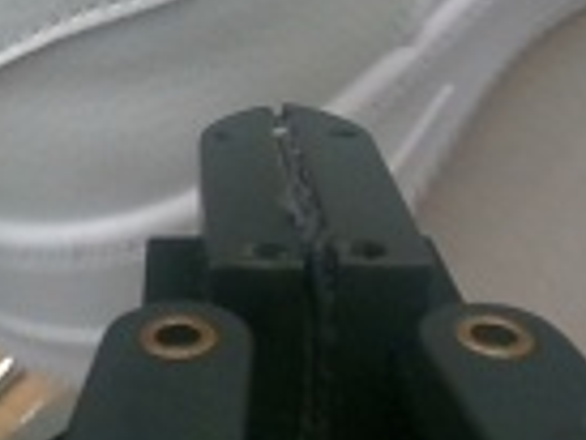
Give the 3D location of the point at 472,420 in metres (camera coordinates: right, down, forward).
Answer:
(0.012, 0.013, 0.065)

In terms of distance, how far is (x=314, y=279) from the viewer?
0.082 m

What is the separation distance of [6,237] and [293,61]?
4.8cm

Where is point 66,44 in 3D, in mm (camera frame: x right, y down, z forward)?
(-28, -21, 109)

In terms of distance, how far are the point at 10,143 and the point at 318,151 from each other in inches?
1.70

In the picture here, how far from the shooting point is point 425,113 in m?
0.160

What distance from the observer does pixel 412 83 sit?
149mm

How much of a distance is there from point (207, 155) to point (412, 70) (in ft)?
0.168

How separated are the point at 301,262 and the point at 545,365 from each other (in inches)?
0.85

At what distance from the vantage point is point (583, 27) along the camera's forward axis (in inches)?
8.20

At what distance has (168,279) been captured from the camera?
3.58 inches

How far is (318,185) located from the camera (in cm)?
9.2

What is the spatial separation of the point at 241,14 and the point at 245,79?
18 mm

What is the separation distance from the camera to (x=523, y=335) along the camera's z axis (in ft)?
0.245

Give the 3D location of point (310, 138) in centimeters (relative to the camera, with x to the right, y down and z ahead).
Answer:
(0.2, -0.9, 10.4)

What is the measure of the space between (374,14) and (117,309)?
0.174 feet

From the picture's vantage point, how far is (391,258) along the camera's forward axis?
0.082 meters

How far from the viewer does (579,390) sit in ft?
0.225
